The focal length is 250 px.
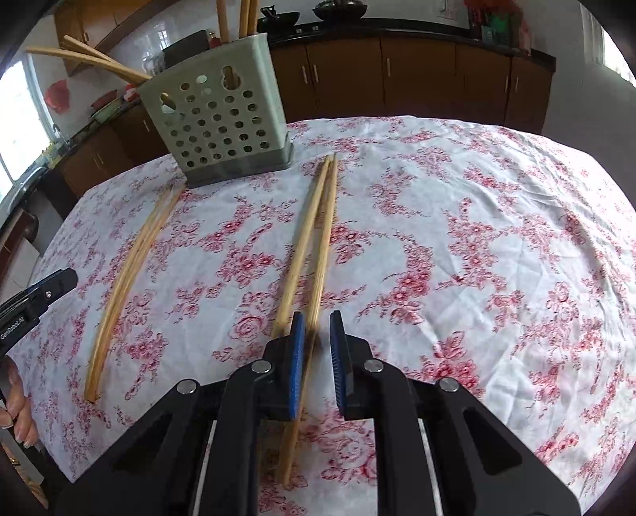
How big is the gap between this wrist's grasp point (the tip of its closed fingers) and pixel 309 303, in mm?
17

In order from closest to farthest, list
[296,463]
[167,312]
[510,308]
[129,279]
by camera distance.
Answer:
[296,463], [510,308], [167,312], [129,279]

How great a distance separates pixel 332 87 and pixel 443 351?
1.350 m

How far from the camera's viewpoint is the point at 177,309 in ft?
0.505

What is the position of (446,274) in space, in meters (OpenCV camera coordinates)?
(0.082, 0.010, 0.139)

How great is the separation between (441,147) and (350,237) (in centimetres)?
17.6

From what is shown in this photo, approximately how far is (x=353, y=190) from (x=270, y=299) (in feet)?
0.380

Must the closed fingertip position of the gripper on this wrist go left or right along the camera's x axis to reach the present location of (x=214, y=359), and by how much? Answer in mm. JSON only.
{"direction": "left", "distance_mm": 63}

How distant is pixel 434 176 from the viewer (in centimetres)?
20.2

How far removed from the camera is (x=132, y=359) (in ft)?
0.432

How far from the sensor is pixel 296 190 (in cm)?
21.4

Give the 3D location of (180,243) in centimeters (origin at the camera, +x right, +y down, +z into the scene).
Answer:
(-12.4, -1.3, 19.7)

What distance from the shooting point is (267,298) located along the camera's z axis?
5.90 inches

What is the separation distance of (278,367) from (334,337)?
2.9 cm

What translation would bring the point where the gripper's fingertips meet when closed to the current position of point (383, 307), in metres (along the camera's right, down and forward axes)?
(0.036, -0.008, 0.006)

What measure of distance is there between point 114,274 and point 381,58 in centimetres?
135.6

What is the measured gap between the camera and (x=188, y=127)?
7.62 inches

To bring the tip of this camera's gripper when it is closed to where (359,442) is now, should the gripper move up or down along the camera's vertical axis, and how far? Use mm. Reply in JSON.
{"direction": "down", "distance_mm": 52}

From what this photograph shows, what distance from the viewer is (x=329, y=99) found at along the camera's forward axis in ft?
3.705

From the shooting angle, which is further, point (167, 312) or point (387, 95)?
point (387, 95)

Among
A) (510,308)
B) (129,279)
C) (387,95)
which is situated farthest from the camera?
(387,95)

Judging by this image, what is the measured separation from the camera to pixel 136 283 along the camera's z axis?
177 mm

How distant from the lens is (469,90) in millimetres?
932

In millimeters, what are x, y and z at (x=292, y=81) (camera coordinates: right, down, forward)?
(-134, -936, 1049)

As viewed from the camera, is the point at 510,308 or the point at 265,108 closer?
the point at 510,308

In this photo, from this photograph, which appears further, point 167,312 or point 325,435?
point 167,312

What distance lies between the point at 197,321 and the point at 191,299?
0.020 meters
